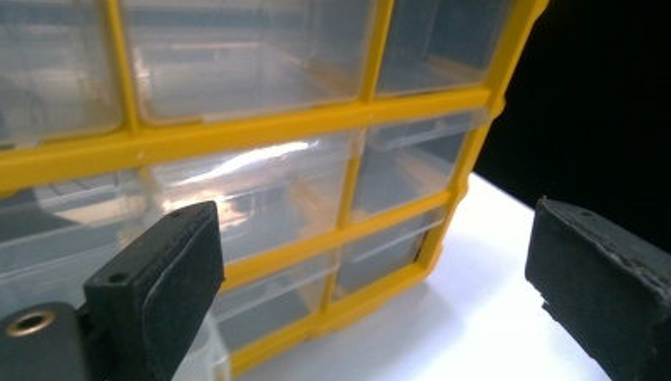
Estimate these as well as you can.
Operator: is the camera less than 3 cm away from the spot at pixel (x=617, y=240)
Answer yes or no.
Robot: no
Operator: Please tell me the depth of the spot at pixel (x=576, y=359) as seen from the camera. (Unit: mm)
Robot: The spot at pixel (x=576, y=359) lies at roughly 346 mm from the camera.
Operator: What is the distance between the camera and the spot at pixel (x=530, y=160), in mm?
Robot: From where the picture was taken, the spot at pixel (x=530, y=160) is about 1062 mm away.
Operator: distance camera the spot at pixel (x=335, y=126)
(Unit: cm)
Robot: The distance between the lens and the spot at pixel (x=335, y=126) is 20.1 cm.
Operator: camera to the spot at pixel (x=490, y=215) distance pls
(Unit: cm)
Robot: From the lens, the spot at pixel (x=490, y=215) is about 52.6 cm away.
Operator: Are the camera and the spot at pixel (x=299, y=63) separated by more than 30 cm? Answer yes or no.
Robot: no
